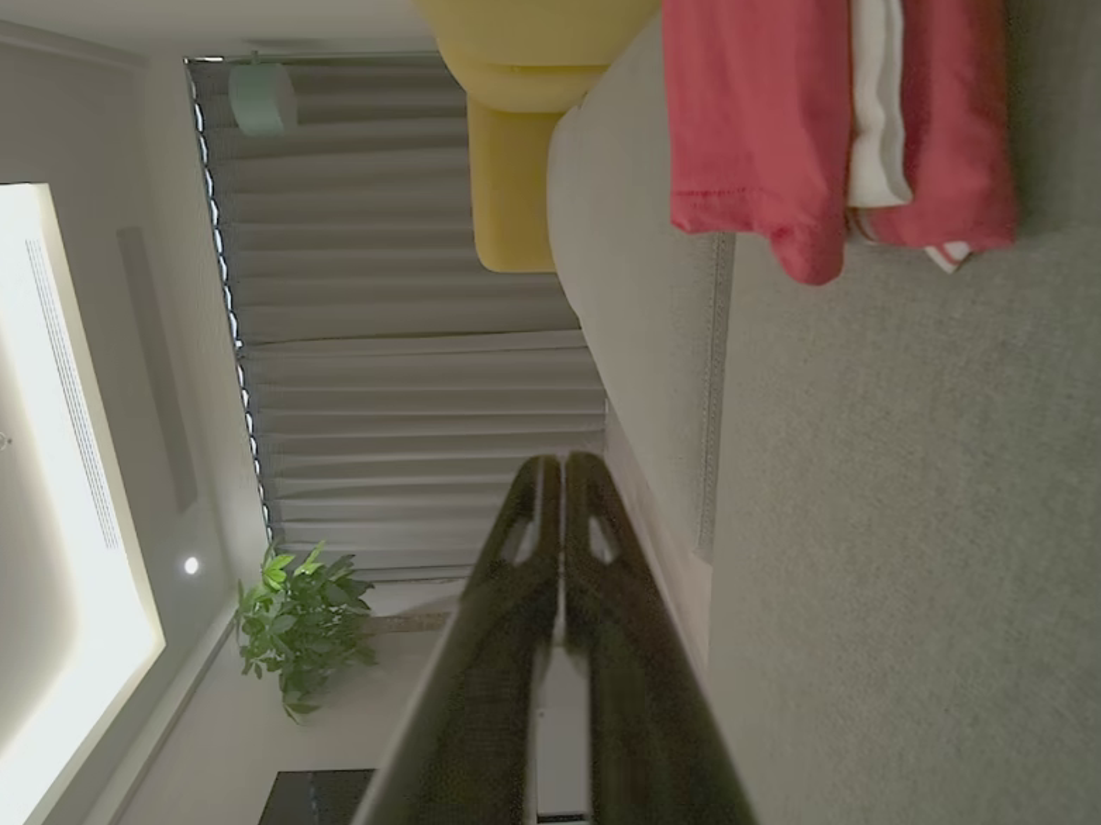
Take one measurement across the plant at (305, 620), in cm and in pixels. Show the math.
Actual size: about 71.9 cm
Edges: (243, 670), (358, 580)
Size in pixels = sqrt((358 - 243)^2 + (670 - 580)^2) = 146 px
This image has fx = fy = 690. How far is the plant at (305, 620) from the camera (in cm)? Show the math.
Depth = focal length * actual size / size in pixels = 690 * 71.9 / 146 = 339.8 cm
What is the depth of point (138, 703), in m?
3.25
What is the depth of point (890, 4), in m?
0.16
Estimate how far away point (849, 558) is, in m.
0.23
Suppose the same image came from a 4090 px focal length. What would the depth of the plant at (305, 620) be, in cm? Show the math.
Depth = focal length * actual size / size in pixels = 4090 * 71.9 / 146 = 2014.2 cm
